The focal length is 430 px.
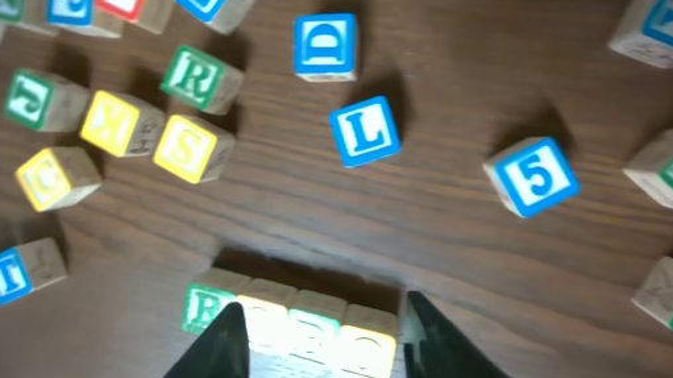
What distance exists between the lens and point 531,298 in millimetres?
247

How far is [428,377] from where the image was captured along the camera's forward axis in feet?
0.25

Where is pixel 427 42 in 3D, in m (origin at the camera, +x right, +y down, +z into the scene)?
(0.051, -0.082, 0.239)

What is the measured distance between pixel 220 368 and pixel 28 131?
296mm

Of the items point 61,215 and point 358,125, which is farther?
point 61,215

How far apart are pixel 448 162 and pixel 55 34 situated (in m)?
0.27

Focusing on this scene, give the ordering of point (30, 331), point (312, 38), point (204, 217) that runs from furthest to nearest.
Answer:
1. point (30, 331)
2. point (204, 217)
3. point (312, 38)

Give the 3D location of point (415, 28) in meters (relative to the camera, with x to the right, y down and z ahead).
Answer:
(0.044, -0.090, 0.239)

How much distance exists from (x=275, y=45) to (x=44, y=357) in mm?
277

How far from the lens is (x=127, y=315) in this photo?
11.28 inches

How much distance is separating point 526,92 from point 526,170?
51 millimetres

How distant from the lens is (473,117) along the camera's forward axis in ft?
0.79

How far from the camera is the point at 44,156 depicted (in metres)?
0.25

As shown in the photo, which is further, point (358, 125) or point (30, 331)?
point (30, 331)

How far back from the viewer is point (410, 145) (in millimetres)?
247

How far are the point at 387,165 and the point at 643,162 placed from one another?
0.414 ft

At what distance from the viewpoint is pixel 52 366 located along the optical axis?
0.30 meters

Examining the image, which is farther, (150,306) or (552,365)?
(150,306)

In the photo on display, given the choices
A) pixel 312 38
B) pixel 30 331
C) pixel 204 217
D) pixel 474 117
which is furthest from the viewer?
pixel 30 331

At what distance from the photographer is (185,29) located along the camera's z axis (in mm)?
258

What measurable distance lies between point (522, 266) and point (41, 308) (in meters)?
0.32

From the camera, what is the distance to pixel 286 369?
0.897ft

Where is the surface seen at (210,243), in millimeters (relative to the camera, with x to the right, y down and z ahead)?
(-81, 35, 271)
